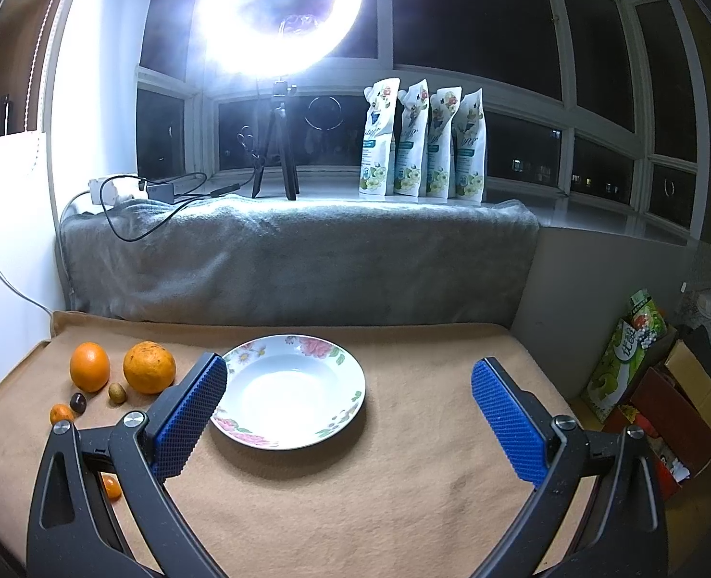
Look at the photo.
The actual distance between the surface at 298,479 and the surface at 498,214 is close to 41 cm.
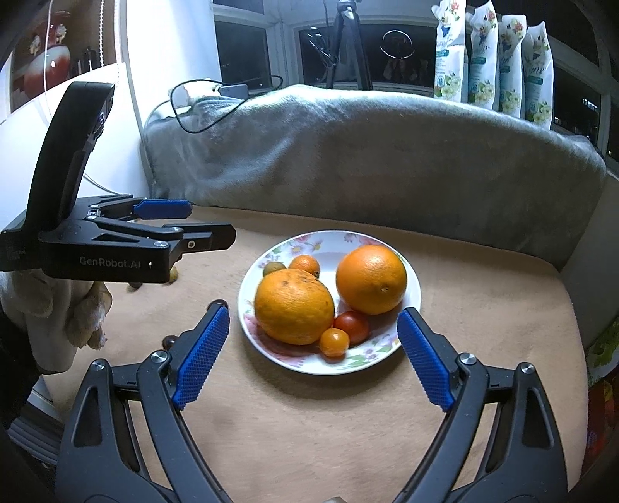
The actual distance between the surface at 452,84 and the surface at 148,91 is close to 63 cm.
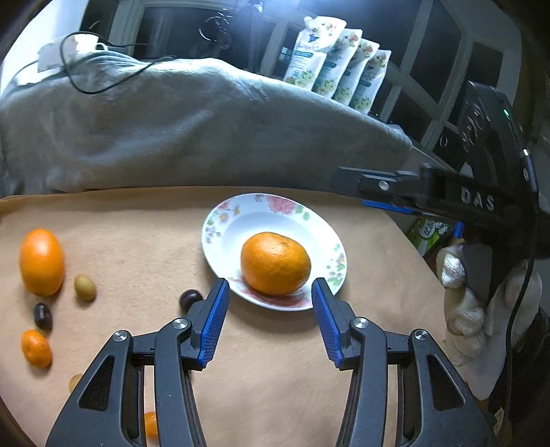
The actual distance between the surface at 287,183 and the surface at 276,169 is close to 4 cm.
